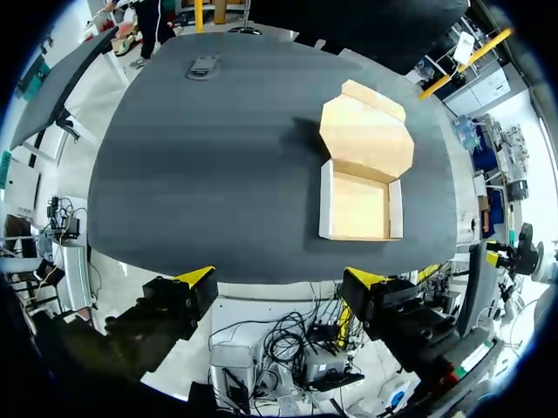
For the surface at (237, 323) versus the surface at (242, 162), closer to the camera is the surface at (242, 162).
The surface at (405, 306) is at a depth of 2.1 inches.
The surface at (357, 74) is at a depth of 18.2 inches.
